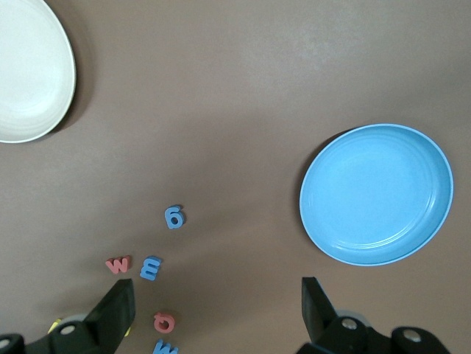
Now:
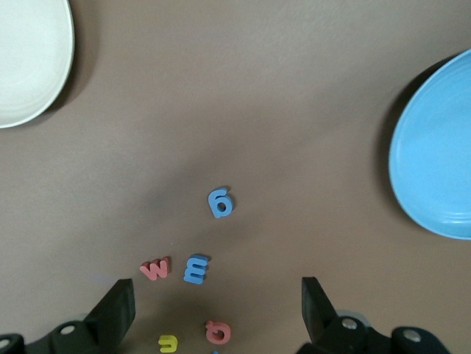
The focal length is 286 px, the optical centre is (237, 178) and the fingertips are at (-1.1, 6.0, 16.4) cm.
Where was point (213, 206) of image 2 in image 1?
[167, 219]
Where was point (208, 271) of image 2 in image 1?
[160, 270]
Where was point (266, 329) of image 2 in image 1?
[204, 323]
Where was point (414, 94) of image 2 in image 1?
[321, 151]
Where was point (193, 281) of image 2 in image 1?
[147, 277]
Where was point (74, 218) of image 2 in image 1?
[57, 217]
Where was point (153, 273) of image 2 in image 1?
[116, 267]
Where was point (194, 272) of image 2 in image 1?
[149, 270]
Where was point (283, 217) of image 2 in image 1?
[222, 234]
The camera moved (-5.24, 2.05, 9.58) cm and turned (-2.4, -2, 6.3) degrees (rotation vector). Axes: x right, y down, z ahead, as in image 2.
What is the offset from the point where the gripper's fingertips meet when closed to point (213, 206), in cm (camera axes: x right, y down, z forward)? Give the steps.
Match in image 1: (167, 219)
Lens distortion: small
With the camera's turn undone = (167, 219) rotated by (2.4, 2, -6.3) degrees = (182, 213)
Disparity in x = 182 - 213 = -31 px
Pixels from centre = 182 - 237 = -55 px
Depth = (focal length * move right - pixels from centre * move ahead) / disparity = (286 * (-5.24) - (-55) * 9.58) / (-31) = (-1498.64 - (-526.9)) / (-31) = -971.74 / (-31) = 31.3 cm
Right of the camera = (x - centre x) * depth / focal length = (213 - 237) * 31.3 / 286 = -2.6 cm
Down from the camera = (y - centre y) * depth / focal length = (206 - 178) * 31.3 / 286 = 3.1 cm
From the fingertips = (right, down, depth) - fingertips = (-2.6, 3.1, 31.3) - (-1.1, 6.0, 16.4) = (-1.5, -2.9, 14.9) cm
Would the fingertips close on that exact spot? no
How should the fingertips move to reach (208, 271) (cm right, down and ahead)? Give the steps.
Match in image 1: (160, 270)
Lens distortion: small
With the camera's turn undone = (160, 270) rotated by (2.4, 2, -6.3) degrees = (181, 263)
Disparity in x = 181 - 208 = -27 px
Pixels from centre = 181 - 237 = -56 px
Depth = (focal length * move right - pixels from centre * move ahead) / disparity = (286 * (-5.24) - (-56) * 9.58) / (-27) = (-1498.64 - (-536.48)) / (-27) = -962.16 / (-27) = 35.6 cm
Right of the camera = (x - centre x) * depth / focal length = (208 - 237) * 35.6 / 286 = -3.6 cm
Down from the camera = (y - centre y) * depth / focal length = (271 - 178) * 35.6 / 286 = 11.6 cm
From the fingertips = (right, down, depth) - fingertips = (-3.6, 11.6, 35.6) - (-1.1, 6.0, 16.4) = (-2.5, 5.6, 19.2) cm
Would the fingertips close on that exact spot? no
